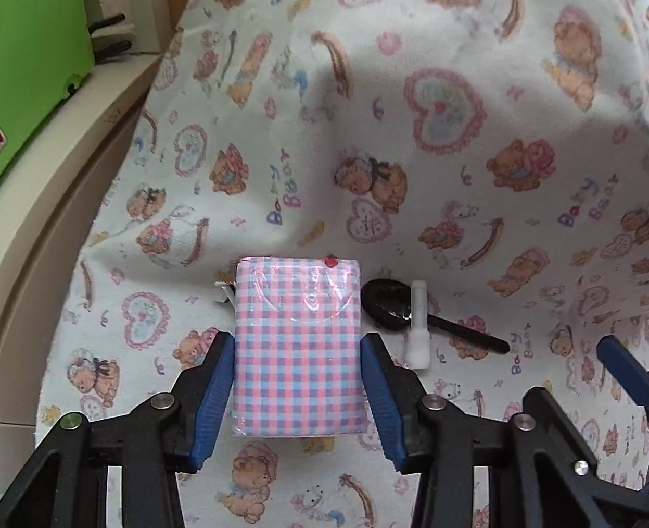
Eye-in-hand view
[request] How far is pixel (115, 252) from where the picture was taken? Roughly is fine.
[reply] Around 17 centimeters.
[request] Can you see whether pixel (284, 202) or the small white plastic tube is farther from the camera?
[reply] The small white plastic tube.
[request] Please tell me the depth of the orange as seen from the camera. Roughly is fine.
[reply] Not in frame.
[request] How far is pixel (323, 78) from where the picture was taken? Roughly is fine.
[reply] Around 11 centimeters.
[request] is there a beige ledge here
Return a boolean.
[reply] True
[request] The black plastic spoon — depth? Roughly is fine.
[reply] Around 18 centimeters.
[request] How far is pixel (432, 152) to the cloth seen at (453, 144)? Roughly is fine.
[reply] Around 1 centimeter.
